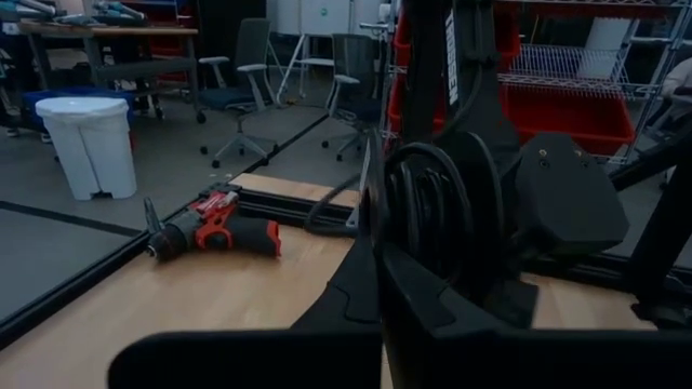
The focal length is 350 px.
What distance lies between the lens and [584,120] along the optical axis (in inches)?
67.78

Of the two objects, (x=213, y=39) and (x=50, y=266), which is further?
(x=213, y=39)

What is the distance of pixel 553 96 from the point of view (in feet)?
5.70

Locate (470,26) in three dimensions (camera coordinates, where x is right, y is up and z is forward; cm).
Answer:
(11.6, 16.2, 32.9)

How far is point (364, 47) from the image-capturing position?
3170 mm

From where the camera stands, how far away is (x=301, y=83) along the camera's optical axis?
16.283 feet

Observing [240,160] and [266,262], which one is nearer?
[266,262]

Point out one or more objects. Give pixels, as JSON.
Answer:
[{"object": "thin black cable", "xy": [434, 205]}]

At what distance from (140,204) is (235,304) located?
2.25 metres

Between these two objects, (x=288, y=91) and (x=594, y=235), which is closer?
(x=594, y=235)

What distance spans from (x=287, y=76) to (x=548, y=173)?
508.2 cm

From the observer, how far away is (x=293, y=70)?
16.476ft

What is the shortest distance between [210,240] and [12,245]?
2.06m

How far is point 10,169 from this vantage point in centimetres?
268.4

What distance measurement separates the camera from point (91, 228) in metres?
2.04

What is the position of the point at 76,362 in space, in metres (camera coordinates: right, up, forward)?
(-0.286, -0.174, 0.364)

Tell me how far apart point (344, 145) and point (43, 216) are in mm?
2315

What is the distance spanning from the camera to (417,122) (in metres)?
0.48
